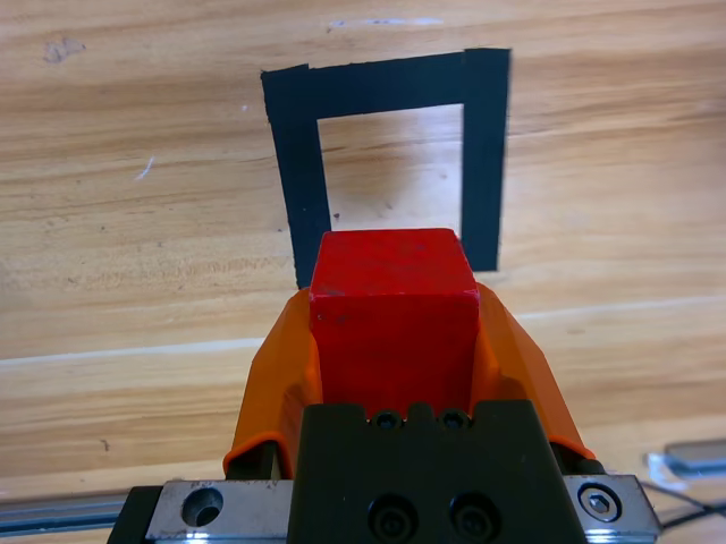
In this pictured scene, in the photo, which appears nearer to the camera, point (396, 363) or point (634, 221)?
point (396, 363)

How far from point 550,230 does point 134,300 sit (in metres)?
0.213

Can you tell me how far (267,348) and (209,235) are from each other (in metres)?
0.118

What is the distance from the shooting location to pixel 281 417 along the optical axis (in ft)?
0.305

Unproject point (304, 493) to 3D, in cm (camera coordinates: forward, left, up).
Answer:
(6.7, 0.9, -3.3)

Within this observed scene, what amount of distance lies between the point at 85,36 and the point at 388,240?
0.148 metres

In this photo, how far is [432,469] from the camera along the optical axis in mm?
71

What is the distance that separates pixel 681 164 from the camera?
0.670ft

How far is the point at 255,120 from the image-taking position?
0.622ft

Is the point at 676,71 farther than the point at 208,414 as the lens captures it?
No

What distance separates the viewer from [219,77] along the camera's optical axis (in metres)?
0.182

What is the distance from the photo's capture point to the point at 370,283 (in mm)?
114

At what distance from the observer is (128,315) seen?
232mm

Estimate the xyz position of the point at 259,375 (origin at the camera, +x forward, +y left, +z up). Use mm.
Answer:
(104, 24, -23)

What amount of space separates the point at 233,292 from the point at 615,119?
0.196 metres

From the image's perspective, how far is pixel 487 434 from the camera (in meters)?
0.076

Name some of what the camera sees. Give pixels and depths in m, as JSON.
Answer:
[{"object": "red cube", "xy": [391, 317], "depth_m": 0.112}, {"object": "black tape rectangle", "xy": [484, 158], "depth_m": 0.200}]

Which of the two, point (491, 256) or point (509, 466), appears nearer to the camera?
point (509, 466)
